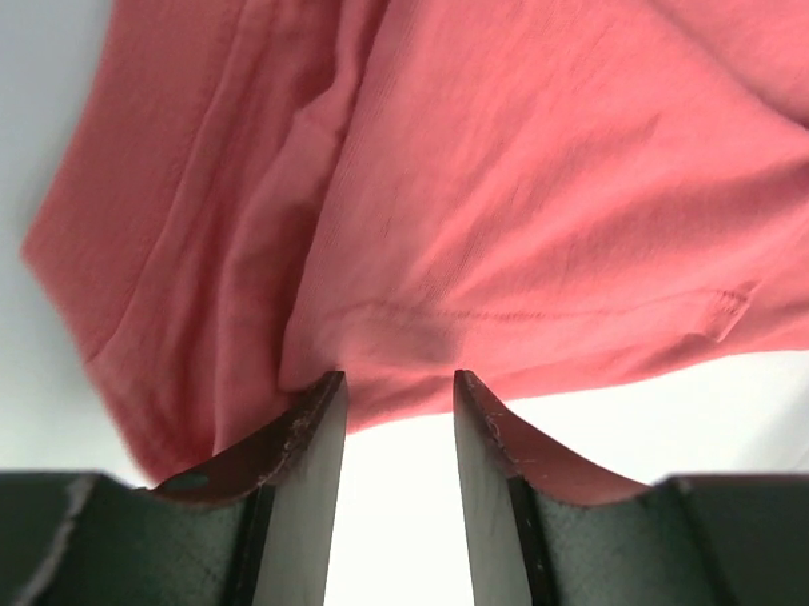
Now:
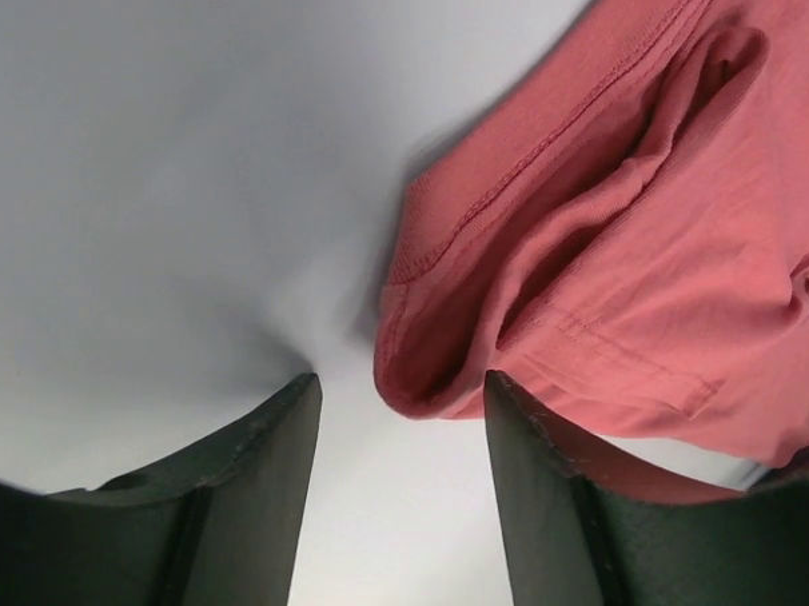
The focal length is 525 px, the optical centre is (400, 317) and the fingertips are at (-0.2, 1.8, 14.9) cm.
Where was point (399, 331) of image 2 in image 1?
[131, 404]
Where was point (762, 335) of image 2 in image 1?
[772, 217]
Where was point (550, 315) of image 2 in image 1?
[341, 317]
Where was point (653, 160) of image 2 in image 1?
[332, 99]
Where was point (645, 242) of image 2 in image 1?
[414, 196]
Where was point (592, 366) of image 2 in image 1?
[465, 346]
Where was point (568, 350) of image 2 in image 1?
[411, 340]
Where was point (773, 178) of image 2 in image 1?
[640, 17]
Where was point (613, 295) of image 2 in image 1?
[430, 265]
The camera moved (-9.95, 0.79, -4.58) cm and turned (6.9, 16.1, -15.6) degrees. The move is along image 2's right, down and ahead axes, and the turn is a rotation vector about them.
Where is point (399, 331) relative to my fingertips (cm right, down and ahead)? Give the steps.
Same point in image 1: (131, 404)
Lens distortion: small
Without the rotation = (131, 404) rotated by (-6.9, -16.1, 15.6) degrees = (-130, 379)
Disparity in x = -130 − 399 = -529 px
Pixels from centre = -130 − 400 = -530 px
Depth = (focal length × move right − pixels from centre × move ahead) ÷ disparity = (525 × (-9.95) − (-530) × (-4.58)) ÷ (-529) = (-5223.75 − 2427.4) ÷ (-529) = -7651.15 ÷ (-529) = 14.5 cm
Right of the camera = (x − centre x) × depth ÷ focal length = (399 − 400) × 14.5 ÷ 525 = 0.0 cm
Down from the camera = (y − centre y) × depth ÷ focal length = (331 − 317) × 14.5 ÷ 525 = 0.4 cm
From the fingertips = (right, down, depth) − fingertips = (0.0, 0.4, 14.5) − (-0.2, 1.8, 14.9) = (0.2, -1.4, -0.4) cm
Between the fingers? maybe
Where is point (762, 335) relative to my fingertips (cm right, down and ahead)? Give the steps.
Same point in image 1: (772, 217)
Lens distortion: small
Without the rotation = (772, 217) rotated by (-6.9, -16.1, 15.6) degrees = (586, 361)
Disparity in x = 586 − 762 = -176 px
Pixels from centre = 586 − 400 = 186 px
Depth = (focal length × move right − pixels from centre × move ahead) ÷ disparity = (525 × (-9.95) − 186 × (-4.58)) ÷ (-176) = (-5223.75 − (-851.88)) ÷ (-176) = -4371.87 ÷ (-176) = 24.8 cm
Right of the camera ≈ 17.4 cm
Down from the camera ≈ 0.9 cm
From the fingertips = (right, down, depth) − fingertips = (17.4, 0.9, 24.8) − (-0.2, 1.8, 14.9) = (17.6, -0.9, 9.9) cm
Between the fingers? no
